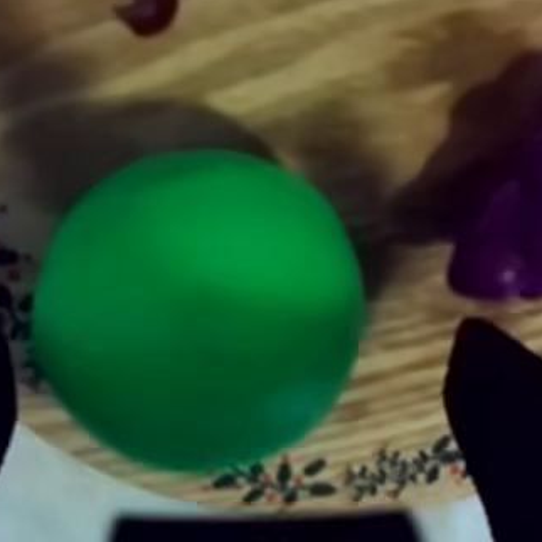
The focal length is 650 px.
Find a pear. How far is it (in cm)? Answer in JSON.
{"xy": [194, 288], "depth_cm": 13.0}
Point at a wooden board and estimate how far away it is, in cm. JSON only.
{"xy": [231, 51], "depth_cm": 15.5}
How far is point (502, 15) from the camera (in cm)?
15.4
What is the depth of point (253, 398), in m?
0.137
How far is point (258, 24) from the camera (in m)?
0.153
